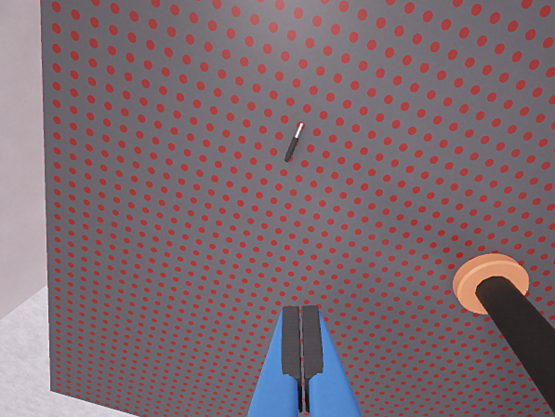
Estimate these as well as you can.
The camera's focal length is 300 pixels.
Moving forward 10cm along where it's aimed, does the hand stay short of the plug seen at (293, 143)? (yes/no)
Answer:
yes
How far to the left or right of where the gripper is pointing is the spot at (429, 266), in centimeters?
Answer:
18.8cm to the right
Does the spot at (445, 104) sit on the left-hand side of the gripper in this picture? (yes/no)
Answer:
no
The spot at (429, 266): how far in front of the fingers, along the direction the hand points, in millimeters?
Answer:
251mm
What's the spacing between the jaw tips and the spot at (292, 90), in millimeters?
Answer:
283mm
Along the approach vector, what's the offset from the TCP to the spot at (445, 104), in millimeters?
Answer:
261mm
